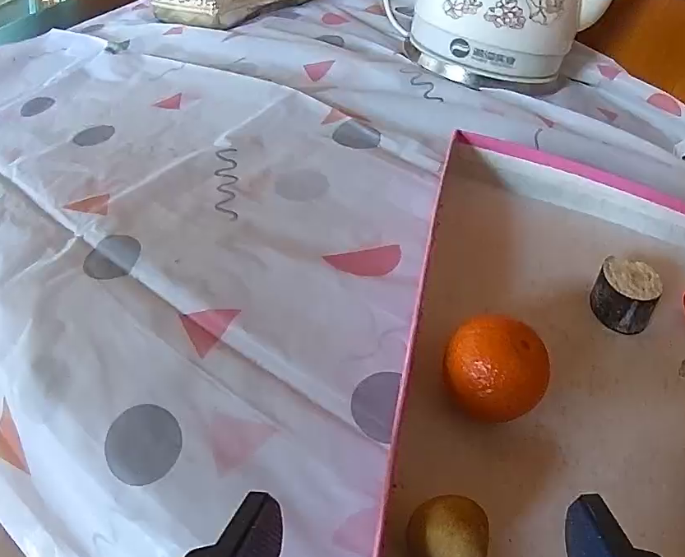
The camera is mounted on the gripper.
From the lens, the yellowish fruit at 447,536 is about 12.5 cm away.
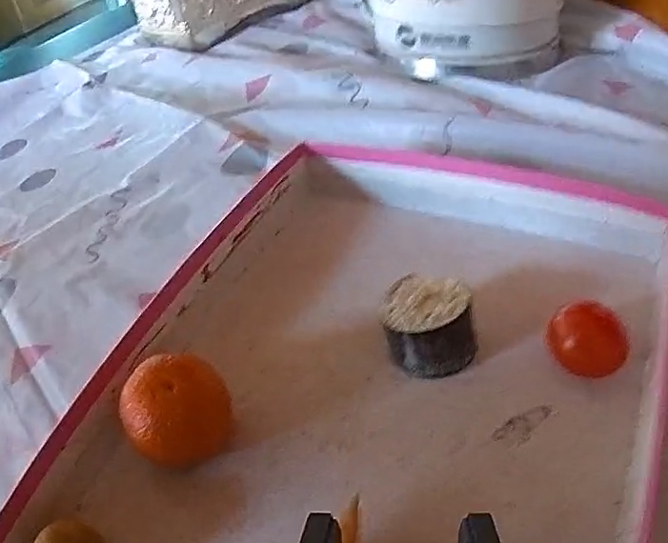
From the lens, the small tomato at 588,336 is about 19.1 cm away.
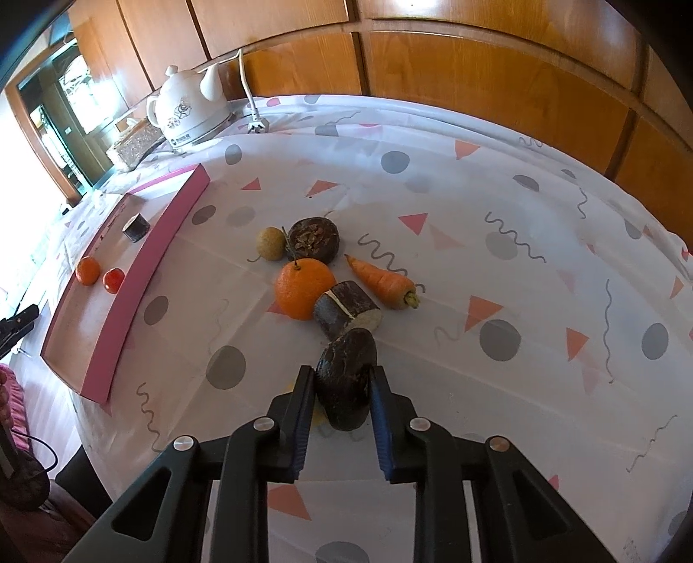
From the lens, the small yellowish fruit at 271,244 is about 19.9 cm away.
